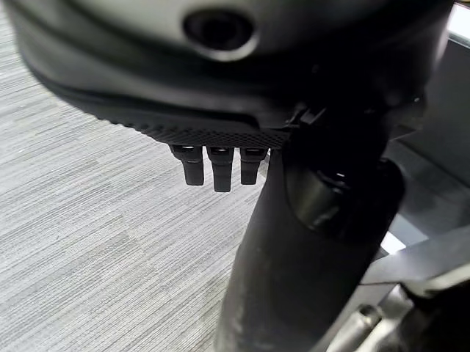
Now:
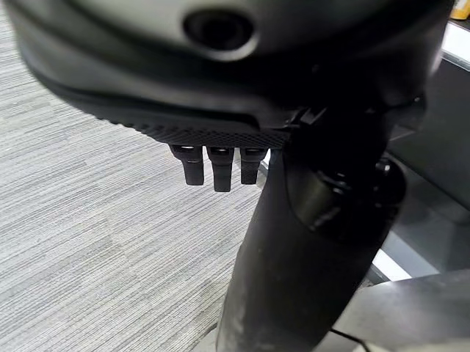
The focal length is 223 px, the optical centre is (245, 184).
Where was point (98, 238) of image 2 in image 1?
[114, 234]
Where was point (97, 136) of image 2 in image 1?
[106, 135]
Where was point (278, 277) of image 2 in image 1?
on the gripper
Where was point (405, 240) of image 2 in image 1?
[415, 226]
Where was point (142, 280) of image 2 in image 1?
[160, 272]
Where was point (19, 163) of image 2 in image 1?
[33, 164]
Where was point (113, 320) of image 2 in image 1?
[134, 311]
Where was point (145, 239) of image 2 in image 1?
[160, 233]
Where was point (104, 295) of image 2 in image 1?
[124, 287]
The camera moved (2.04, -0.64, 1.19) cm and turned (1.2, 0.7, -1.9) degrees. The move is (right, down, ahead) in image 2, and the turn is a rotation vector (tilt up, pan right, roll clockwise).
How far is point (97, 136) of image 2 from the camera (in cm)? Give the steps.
Same point in image 1: (106, 135)
Lens distortion: small
Without the rotation = (106, 135) rotated by (-1.2, -0.7, 1.9) degrees = (104, 135)
Shift in x = 104 - 97 = 7 px, too small to triangulate
Estimated depth ≈ 79.6 cm
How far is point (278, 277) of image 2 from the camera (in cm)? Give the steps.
Same point in image 1: it moves with the camera, so can't triangulate
Estimated depth ≈ 6.7 cm
